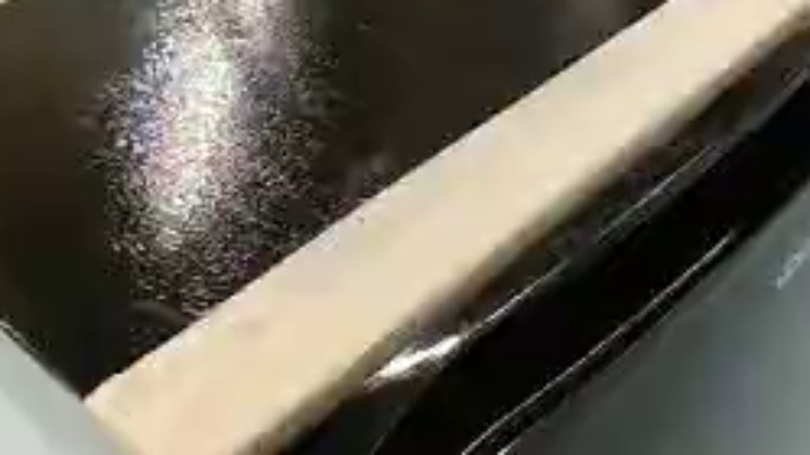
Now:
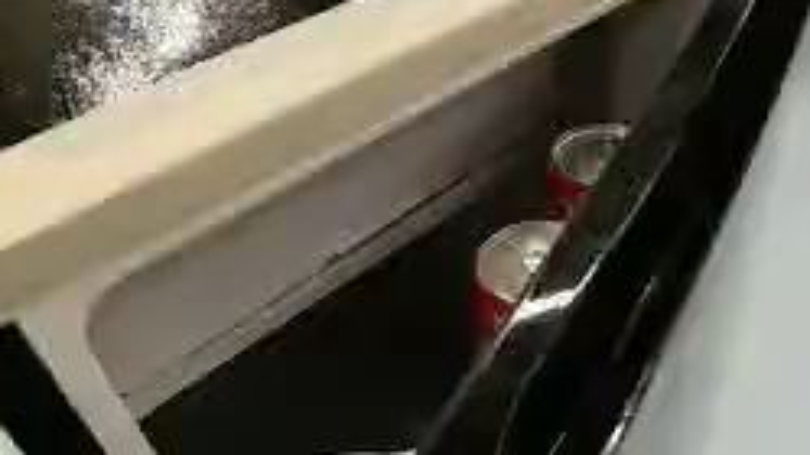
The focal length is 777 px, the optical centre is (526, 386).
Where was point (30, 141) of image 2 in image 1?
[264, 276]
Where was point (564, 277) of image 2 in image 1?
moved
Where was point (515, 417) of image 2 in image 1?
moved
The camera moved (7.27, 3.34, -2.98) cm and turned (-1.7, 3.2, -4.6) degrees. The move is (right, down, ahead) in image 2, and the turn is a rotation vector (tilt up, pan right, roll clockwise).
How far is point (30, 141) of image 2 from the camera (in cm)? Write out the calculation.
In image 1: (264, 276)
Lens distortion: small
Without the rotation = (264, 276) rotated by (1.7, -3.2, 4.6) degrees = (224, 227)
Disparity in x = 224 − 30 = 194 px
Pixels from centre = 224 − 526 = -302 px
Depth = (focal length × move right − pixels from centre × move ahead) ÷ disparity = (777 × 7.27 − (-302) × (-2.98)) ÷ 194 = (5648.79 − 899.96) ÷ 194 = 4748.83 ÷ 194 = 24.5 cm
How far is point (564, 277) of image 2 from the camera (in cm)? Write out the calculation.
In image 1: it moved, so can't triangulate
Estimated depth ≈ 22.0 cm
